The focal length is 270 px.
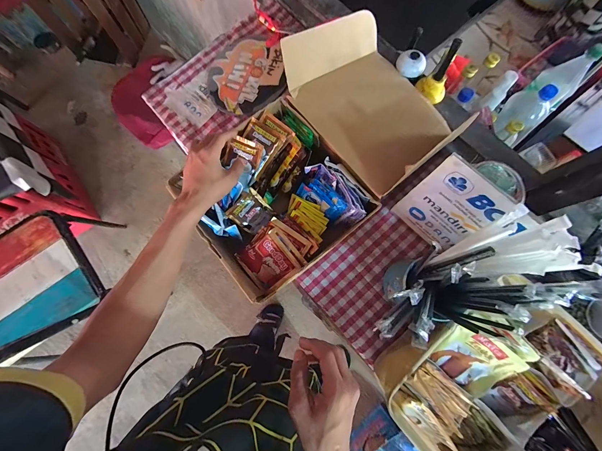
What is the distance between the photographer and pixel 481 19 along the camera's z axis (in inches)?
41.46

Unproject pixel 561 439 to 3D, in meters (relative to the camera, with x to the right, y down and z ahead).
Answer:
(0.361, 0.297, 0.384)

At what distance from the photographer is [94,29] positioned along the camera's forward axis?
68.43 inches

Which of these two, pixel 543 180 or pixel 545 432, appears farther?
pixel 543 180

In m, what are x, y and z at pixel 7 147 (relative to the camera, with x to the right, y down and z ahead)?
(-1.067, -0.286, 0.955)

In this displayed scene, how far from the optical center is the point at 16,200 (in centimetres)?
103.9

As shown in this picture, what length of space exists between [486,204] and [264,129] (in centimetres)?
36.5

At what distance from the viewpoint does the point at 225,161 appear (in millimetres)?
488

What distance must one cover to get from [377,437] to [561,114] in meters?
1.525

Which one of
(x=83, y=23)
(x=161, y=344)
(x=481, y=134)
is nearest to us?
(x=481, y=134)

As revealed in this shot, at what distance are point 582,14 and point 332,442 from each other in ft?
4.582

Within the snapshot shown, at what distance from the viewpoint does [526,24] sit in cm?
103.3

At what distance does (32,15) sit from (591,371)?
10.130ft

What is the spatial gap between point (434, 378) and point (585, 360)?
0.726ft

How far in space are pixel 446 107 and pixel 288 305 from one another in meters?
1.081

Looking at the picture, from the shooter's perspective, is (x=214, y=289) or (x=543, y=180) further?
(x=214, y=289)

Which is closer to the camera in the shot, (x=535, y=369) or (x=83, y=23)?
(x=535, y=369)

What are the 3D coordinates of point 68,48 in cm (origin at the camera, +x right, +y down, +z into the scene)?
(-153.7, -116.7, 172.9)

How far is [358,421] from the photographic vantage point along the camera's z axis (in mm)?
1201

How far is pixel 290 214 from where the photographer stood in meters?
0.505

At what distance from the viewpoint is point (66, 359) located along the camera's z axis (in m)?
0.286

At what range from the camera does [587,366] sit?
396mm

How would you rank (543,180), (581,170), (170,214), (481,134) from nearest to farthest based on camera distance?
(170,214)
(581,170)
(543,180)
(481,134)
